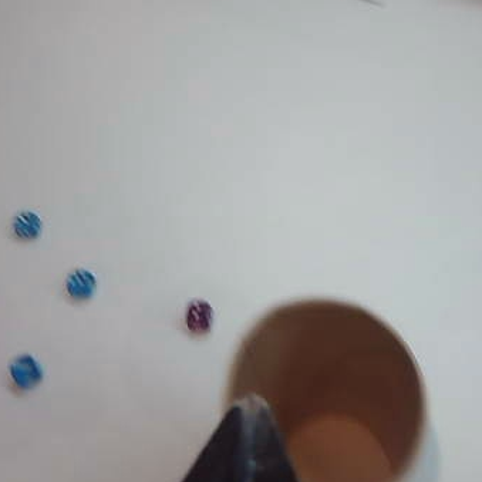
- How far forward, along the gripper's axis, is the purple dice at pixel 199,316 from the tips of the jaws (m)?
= 0.189
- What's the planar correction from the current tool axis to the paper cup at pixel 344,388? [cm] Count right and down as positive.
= +2.2, +16.0
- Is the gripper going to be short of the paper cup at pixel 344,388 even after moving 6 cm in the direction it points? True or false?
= True
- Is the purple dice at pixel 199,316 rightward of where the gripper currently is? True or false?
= False
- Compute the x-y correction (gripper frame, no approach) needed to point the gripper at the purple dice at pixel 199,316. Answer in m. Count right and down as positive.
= -0.054, +0.174
